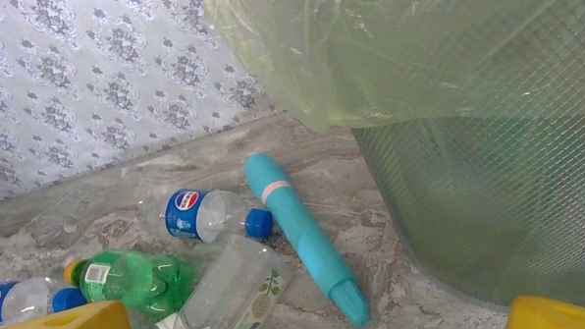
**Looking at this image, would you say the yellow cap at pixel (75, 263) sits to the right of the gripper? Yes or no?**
No

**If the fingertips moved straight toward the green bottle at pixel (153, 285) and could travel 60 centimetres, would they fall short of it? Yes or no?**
No

